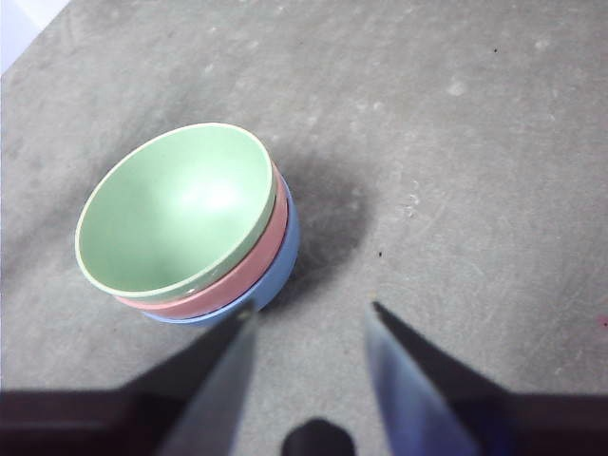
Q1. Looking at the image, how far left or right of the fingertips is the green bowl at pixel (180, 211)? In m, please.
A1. 0.116 m to the left

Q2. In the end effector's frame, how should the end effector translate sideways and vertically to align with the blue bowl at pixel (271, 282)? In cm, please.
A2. 2.9 cm to the left and 7.3 cm down

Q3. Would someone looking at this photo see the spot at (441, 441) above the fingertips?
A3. no

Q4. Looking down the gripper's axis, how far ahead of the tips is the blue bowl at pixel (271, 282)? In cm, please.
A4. ~16.1 cm

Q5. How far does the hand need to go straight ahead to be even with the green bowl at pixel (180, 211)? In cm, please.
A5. ~25.3 cm

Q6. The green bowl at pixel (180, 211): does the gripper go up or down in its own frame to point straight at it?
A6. down

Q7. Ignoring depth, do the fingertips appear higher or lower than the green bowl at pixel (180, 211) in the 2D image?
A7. lower

